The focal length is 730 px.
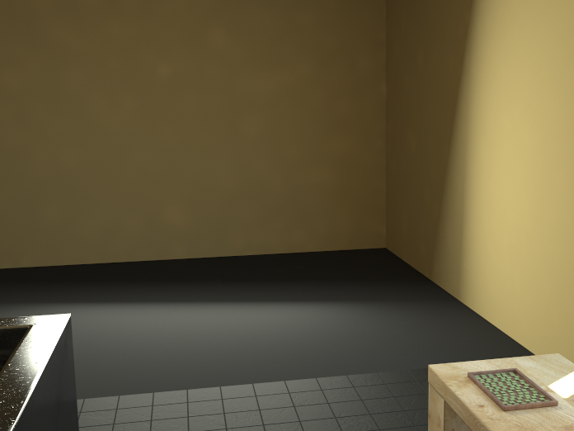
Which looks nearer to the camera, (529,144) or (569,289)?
(569,289)

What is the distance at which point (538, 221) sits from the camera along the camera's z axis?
369cm

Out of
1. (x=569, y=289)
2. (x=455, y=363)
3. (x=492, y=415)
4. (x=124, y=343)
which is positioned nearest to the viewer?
(x=492, y=415)

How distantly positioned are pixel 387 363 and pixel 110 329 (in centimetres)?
174

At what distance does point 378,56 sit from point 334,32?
0.44 m

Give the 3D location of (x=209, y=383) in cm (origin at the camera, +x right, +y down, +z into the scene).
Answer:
(-38, 81, 357)

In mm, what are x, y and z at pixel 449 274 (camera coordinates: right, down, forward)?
(1128, 411, 5031)

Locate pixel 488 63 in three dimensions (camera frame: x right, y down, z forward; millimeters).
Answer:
(1183, -893, 4228)

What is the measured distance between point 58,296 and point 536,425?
3.93 meters

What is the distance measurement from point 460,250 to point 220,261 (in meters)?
2.25

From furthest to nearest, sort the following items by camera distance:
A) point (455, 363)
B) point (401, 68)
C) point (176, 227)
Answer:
point (176, 227), point (401, 68), point (455, 363)

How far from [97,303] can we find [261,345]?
1492 mm

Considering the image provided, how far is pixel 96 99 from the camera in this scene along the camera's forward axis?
607cm

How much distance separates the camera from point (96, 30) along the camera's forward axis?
5985 millimetres

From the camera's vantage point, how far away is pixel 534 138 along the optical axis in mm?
3701

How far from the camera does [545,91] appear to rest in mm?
3569

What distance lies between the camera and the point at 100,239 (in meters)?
6.25

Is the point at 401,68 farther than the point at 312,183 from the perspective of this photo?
No

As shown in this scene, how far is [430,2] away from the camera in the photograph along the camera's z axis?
17.0ft

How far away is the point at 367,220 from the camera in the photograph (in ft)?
21.5

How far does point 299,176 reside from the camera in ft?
21.0

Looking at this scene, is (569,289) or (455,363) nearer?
(455,363)

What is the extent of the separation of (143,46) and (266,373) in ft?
11.1
